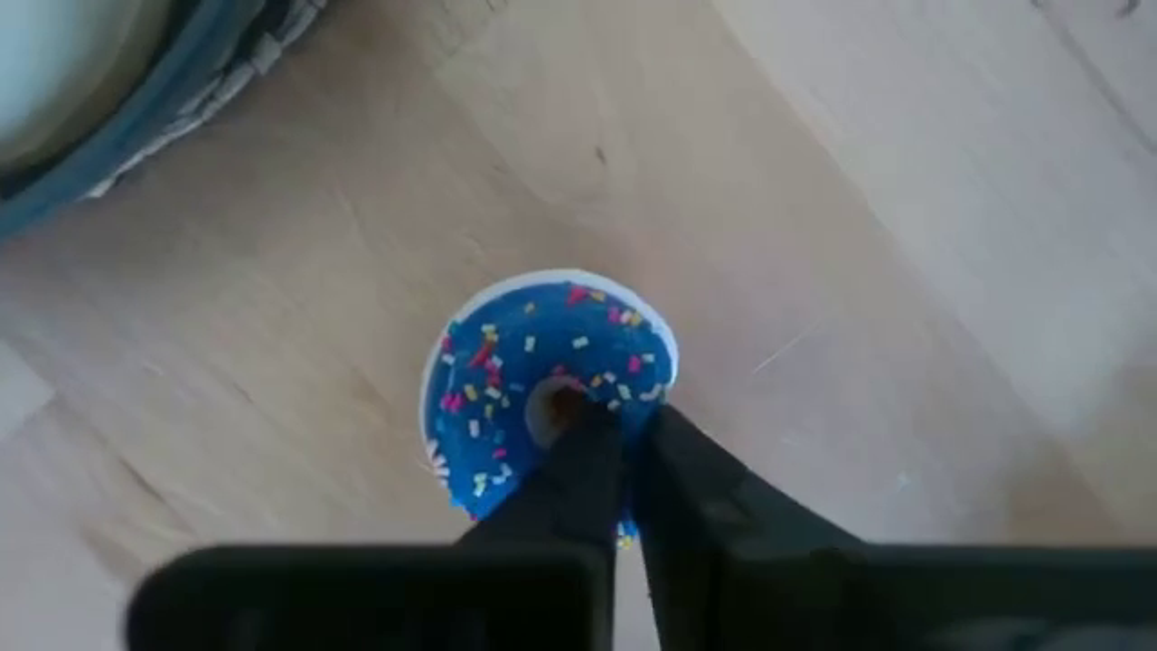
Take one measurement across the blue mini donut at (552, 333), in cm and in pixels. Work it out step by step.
True span ≈ 4.4 cm
Opposite edges: (425, 434), (657, 316)
Span in pixels = √((657 - 425)² + (434 - 316)²) = 260 px
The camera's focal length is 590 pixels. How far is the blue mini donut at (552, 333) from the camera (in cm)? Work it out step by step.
Depth = focal length × true span / span in pixels = 590 × 4.4 / 260 = 10.0 cm
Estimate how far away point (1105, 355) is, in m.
0.117
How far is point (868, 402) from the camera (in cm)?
11.7
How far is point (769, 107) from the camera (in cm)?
10.9
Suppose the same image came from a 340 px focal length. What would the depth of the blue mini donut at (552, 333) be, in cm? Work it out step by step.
Depth = focal length × true span / span in pixels = 340 × 4.4 / 260 = 5.8 cm
